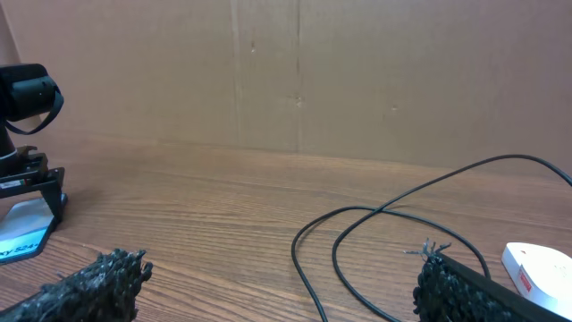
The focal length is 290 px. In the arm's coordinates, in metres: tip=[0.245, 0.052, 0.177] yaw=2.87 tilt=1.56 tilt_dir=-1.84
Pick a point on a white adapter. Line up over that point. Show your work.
White adapter: at (539, 266)
Spot straight below the gripper: below the image
Error right in the image: about 0.264 m
Error up in the image: about 0.156 m
Image right, in the arm's axes = (cos(yaw), sin(yaw)) = (cos(2.87), sin(2.87)) = (-0.963, 0.268)
Image up, in the arm's axes = (-sin(yaw), cos(yaw)) = (-0.268, -0.963)
Move = error right * image right + error up * image up = 0.264 * (-0.963, 0.268) + 0.156 * (-0.268, -0.963) = (-0.296, -0.079) m
New position = tip + move = (0.245, 0.052) + (-0.296, -0.079) = (-0.051, -0.027) m
Distance to move = sqrt((-0.296)^2 + (-0.079)^2) = 0.306 m
Lined up before moving (within 0.02 m)? 0.306 >= 0.02, so no
